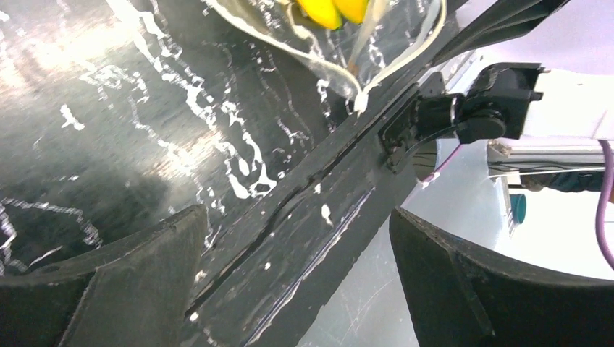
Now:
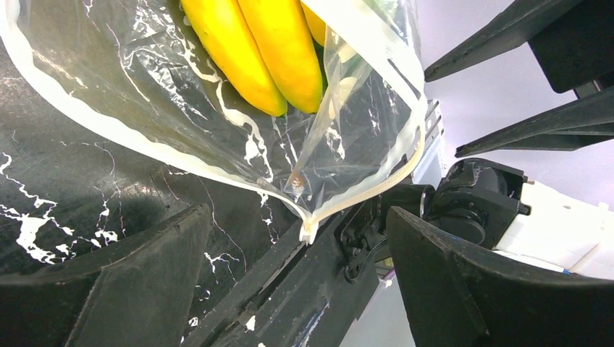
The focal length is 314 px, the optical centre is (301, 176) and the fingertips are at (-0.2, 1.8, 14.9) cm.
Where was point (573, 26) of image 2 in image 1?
out of view
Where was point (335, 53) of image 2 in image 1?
out of view
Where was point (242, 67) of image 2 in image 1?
out of view
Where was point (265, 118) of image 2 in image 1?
[323, 33]
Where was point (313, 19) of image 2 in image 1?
out of view
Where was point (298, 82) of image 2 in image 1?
out of view
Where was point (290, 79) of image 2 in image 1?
out of view
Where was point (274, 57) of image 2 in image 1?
out of view
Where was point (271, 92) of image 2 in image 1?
[329, 7]
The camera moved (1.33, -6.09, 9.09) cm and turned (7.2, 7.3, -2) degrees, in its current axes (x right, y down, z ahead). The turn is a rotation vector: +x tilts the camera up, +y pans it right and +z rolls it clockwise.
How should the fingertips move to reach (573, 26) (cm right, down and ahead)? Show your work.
Same point in image 1: out of view, so can't triangulate
Estimated depth ≈ 16.6 cm
Right of the camera ≈ 14.6 cm
Down from the camera ≈ -8.1 cm
From the fingertips = (right, down, depth) - fingertips = (14.6, -8.1, 16.6) - (-0.2, 1.8, 14.9) = (14.8, -9.9, 1.7) cm
Between the fingers? no
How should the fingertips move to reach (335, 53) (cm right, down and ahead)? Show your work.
Same point in image 1: out of view, so can't triangulate
Estimated depth ≈ 15.5 cm
Right of the camera = (x - centre x) · depth / focal length = (335 - 301) · 15.5 / 314 = 1.7 cm
Down from the camera = (y - centre y) · depth / focal length = (53 - 176) · 15.5 / 314 = -6.1 cm
From the fingertips = (right, down, depth) - fingertips = (1.7, -6.1, 15.5) - (-0.2, 1.8, 14.9) = (1.9, -7.9, 0.6) cm
Between the fingers? no
